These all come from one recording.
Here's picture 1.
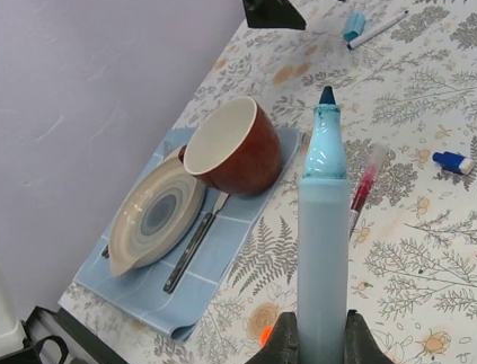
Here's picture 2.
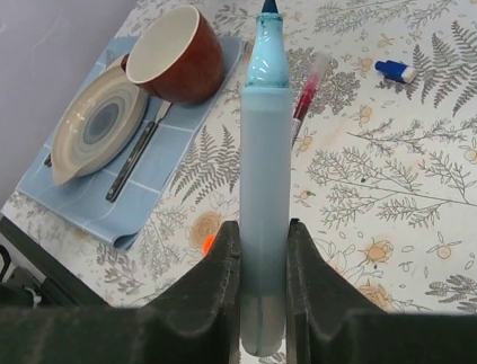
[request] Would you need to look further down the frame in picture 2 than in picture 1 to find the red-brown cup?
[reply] no
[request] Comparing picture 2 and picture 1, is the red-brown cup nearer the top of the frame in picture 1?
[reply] no
